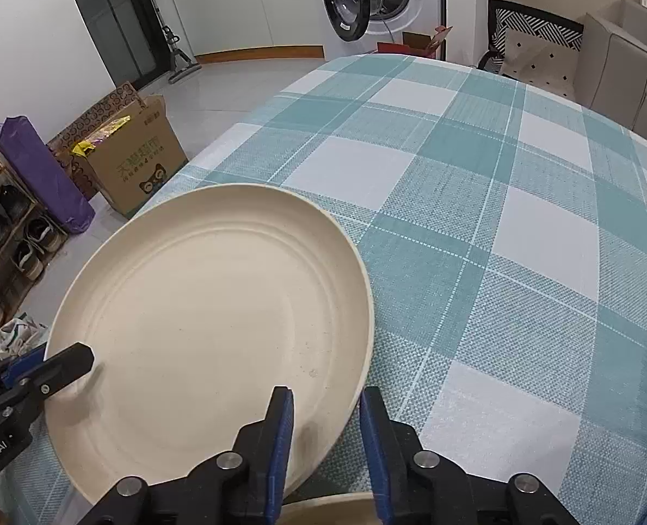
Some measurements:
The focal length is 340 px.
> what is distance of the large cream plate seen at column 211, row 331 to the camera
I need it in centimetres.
about 17.2 cm
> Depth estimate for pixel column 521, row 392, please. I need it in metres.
about 0.129 m
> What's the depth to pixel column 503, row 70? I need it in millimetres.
about 1398 mm
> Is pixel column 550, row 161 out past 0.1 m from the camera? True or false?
true
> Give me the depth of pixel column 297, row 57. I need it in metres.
about 1.756 m
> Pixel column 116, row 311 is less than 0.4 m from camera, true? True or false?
true
